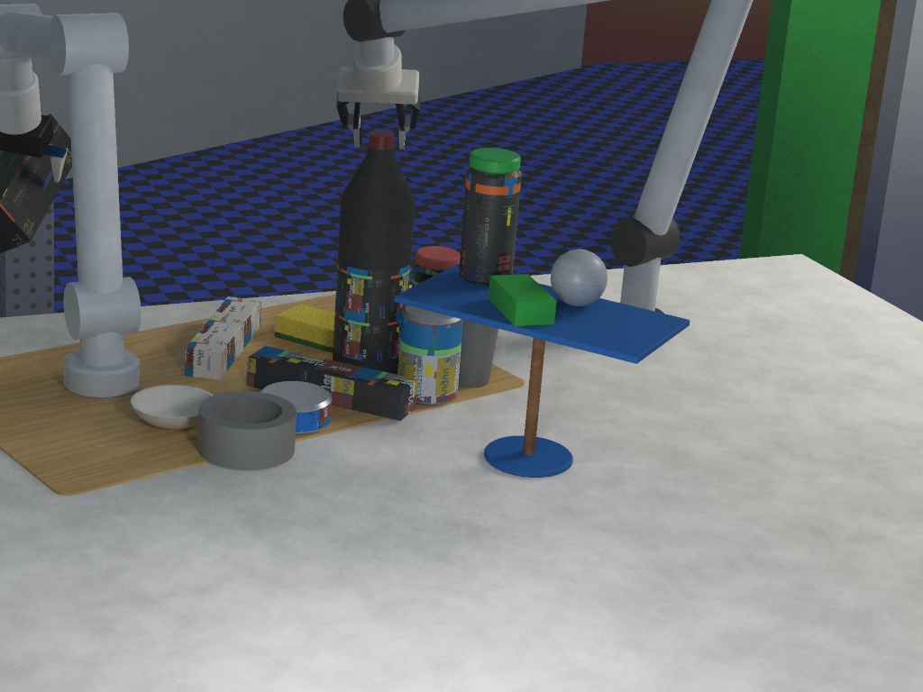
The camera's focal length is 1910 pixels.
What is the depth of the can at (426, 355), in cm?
228.6
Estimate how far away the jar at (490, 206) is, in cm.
211.8
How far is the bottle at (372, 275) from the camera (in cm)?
230.3
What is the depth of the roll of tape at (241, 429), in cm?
208.9
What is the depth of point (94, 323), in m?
2.199
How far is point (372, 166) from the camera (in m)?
2.234
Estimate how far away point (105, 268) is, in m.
2.200
